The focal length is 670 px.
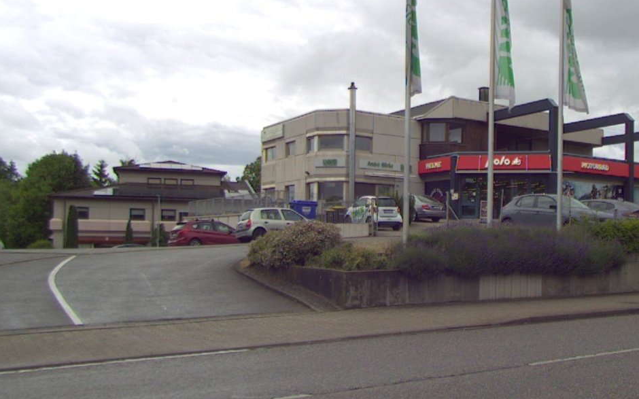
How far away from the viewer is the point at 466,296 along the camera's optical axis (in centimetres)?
1415

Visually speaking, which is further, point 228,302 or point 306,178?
point 306,178

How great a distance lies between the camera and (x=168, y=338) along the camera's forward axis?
966cm

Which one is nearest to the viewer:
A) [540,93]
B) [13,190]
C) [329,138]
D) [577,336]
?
[577,336]

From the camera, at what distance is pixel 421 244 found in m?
13.8

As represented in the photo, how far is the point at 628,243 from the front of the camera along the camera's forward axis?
1717cm

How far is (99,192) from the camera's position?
229ft

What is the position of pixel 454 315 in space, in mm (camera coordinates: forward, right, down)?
(11944, 2454, 2029)

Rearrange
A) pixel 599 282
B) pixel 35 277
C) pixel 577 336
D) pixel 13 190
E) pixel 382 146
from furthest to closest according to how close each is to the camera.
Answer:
pixel 13 190
pixel 382 146
pixel 599 282
pixel 35 277
pixel 577 336

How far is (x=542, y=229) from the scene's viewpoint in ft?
52.3

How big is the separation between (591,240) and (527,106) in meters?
25.7

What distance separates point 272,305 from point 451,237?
169 inches

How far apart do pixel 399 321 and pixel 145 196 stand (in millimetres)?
63041

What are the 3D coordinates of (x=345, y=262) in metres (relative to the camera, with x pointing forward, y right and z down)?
(13.63, 0.54, 1.25)

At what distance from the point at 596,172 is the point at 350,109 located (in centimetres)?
1620

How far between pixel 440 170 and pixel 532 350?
3448cm

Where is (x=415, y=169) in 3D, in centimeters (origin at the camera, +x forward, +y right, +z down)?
(4362, 634, -189)

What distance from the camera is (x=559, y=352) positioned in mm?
8108

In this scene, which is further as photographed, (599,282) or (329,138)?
(329,138)

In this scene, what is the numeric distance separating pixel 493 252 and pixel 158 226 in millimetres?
58987

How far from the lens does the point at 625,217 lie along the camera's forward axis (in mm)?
17227

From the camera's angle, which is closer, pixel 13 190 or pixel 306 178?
pixel 306 178

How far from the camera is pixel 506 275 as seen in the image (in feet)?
49.7
